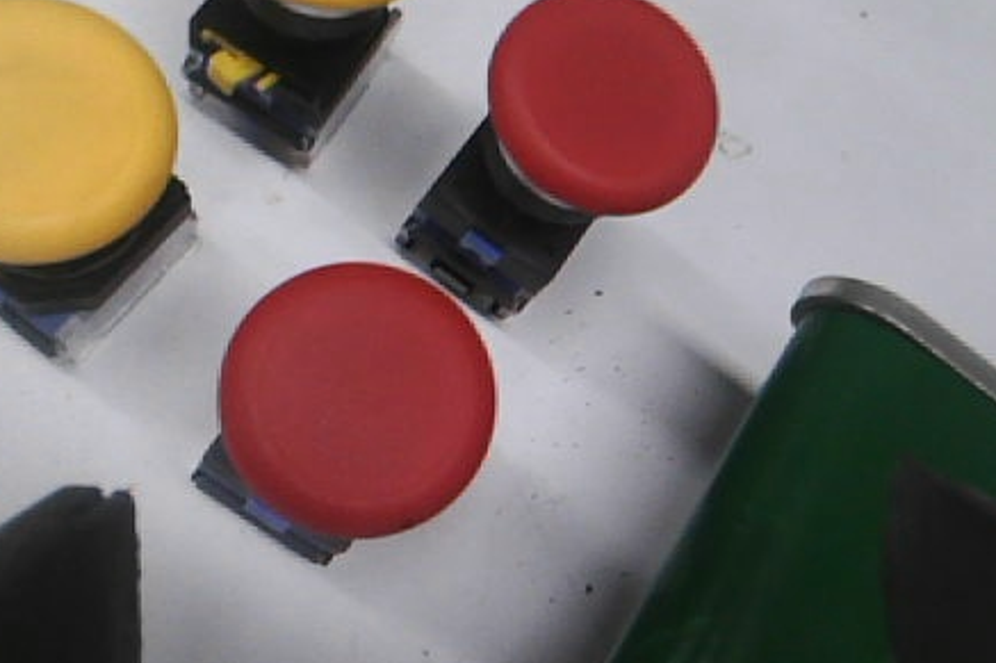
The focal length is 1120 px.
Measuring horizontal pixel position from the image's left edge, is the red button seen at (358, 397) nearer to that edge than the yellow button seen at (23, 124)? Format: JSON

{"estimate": "no"}

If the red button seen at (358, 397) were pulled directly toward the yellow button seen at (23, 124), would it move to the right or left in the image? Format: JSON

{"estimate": "left"}

